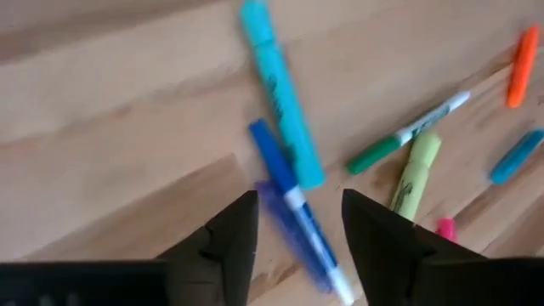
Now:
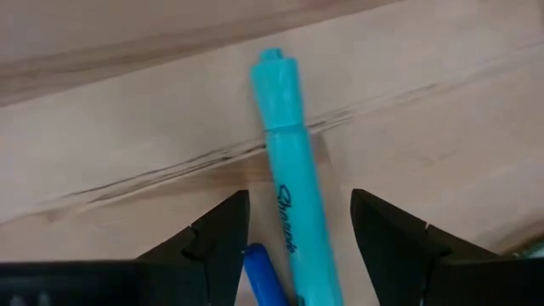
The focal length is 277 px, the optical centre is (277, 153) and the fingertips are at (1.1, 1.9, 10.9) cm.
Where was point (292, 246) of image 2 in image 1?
[281, 114]
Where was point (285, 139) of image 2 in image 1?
[266, 50]
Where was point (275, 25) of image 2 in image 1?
out of view
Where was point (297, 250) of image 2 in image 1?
[284, 115]
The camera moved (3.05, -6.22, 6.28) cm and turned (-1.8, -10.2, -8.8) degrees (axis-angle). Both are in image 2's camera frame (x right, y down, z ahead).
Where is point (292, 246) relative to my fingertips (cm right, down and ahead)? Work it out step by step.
In image 1: (281, 114)
Lens distortion: small
With the camera's turn undone = (281, 114) rotated by (1.8, 10.2, 8.8) degrees = (338, 109)
Parallax in y = 109 − 246 = -137 px
Pixels from centre = 109 − 153 = -44 px
Depth = (focal length × move down − pixels from centre × move ahead) / parallax = (277 × (-6.22) − (-44) × 6.28) / (-137) = (-1722.94 − (-276.32)) / (-137) = -1446.62 / (-137) = 10.6 cm
Right of the camera = (x − centre x) × depth / focal length = (292 − 277) × 10.6 / 277 = 0.6 cm
Down from the camera = (y − centre y) × depth / focal length = (246 − 153) × 10.6 / 277 = 3.6 cm
Offset = (right, down, depth) − fingertips = (0.6, 3.6, 10.6) − (1.1, 1.9, 10.9) = (-0.5, 1.7, -0.3) cm
Between the fingers? maybe
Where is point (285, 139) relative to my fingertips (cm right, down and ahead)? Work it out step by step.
In image 1: (266, 50)
Lens distortion: small
With the camera's turn undone = (266, 50) rotated by (1.8, 10.2, 8.8) degrees = (333, 42)
Parallax in y = 42 − 139 = -97 px
Pixels from centre = 42 − 153 = -111 px
Depth = (focal length × move down − pixels from centre × move ahead) / parallax = (277 × (-6.22) − (-111) × 6.28) / (-97) = (-1722.94 − (-697.08)) / (-97) = -1025.86 / (-97) = 10.6 cm
Right of the camera = (x − centre x) × depth / focal length = (285 − 277) × 10.6 / 277 = 0.3 cm
Down from the camera = (y − centre y) × depth / focal length = (139 − 153) × 10.6 / 277 = -0.5 cm
Offset = (right, down, depth) − fingertips = (0.3, -0.5, 10.6) − (1.1, 1.9, 10.9) = (-0.8, -2.4, -0.3) cm
Between the fingers? no
